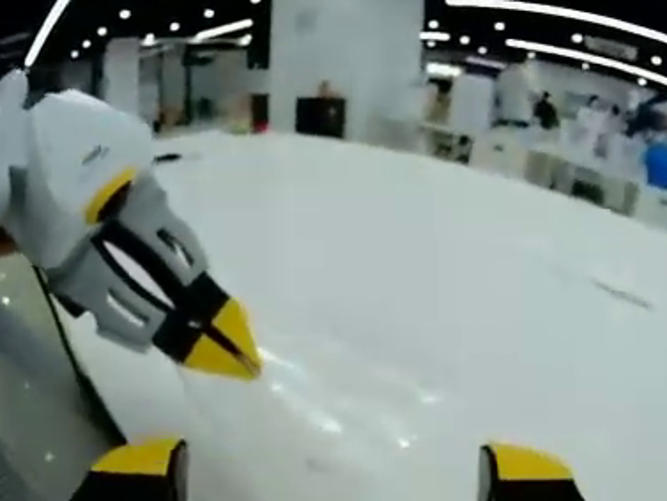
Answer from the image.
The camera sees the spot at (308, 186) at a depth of 0.847 m.
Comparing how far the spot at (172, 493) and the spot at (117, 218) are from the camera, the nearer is the spot at (172, 493).
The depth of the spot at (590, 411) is 0.264 m.
